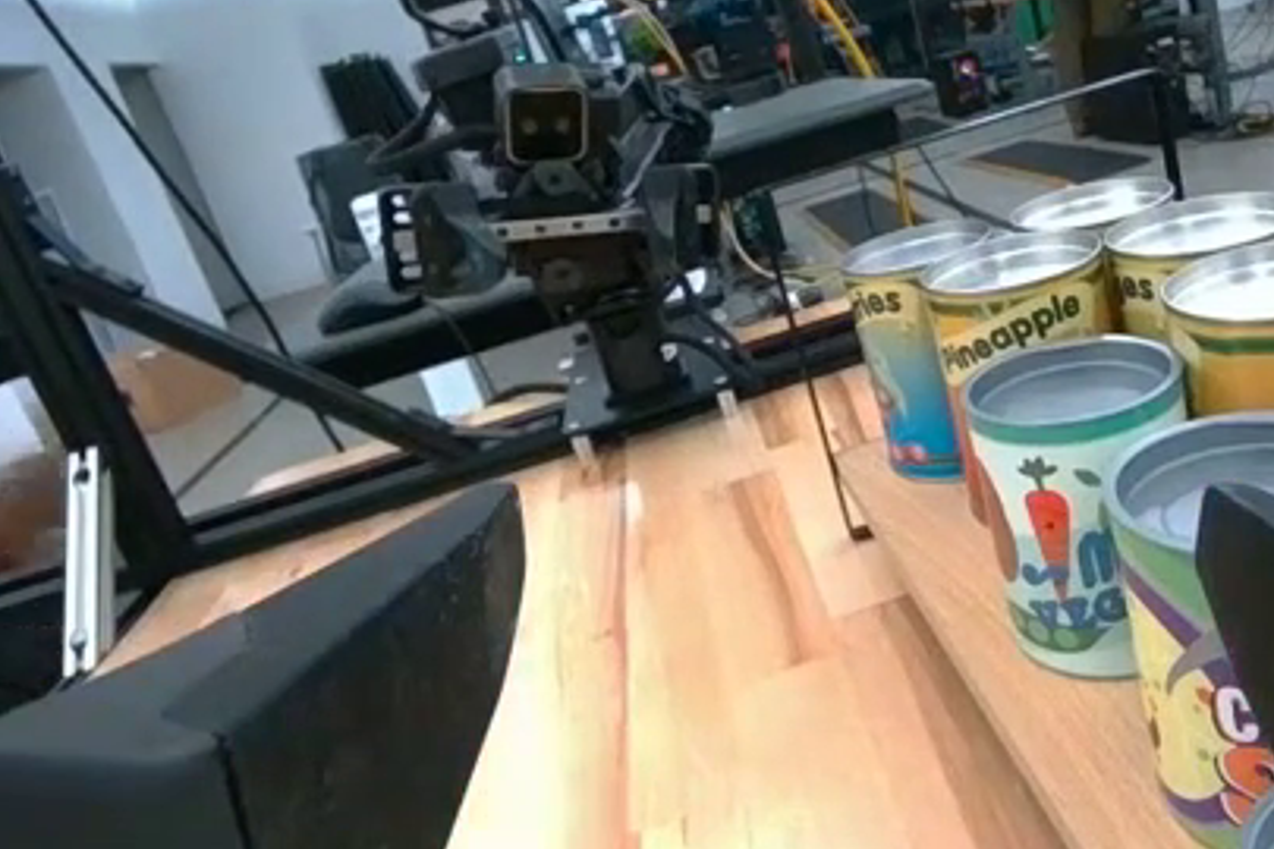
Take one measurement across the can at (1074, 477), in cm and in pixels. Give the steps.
True size ≈ 10.1 cm
Edge pixels: (1074, 341), (1074, 674)
Apparent size = 674 − 341 = 333 px
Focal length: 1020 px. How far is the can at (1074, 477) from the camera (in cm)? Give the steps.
Distance from the camera = focal length × true size / apparent size = 1020 × 10.1 / 333 = 30.9 cm
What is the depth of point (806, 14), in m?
1.414
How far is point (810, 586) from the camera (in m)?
0.481
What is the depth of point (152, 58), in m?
4.716
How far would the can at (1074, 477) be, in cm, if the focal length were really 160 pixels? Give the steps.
Distance from the camera = focal length × true size / apparent size = 160 × 10.1 / 333 = 4.9 cm
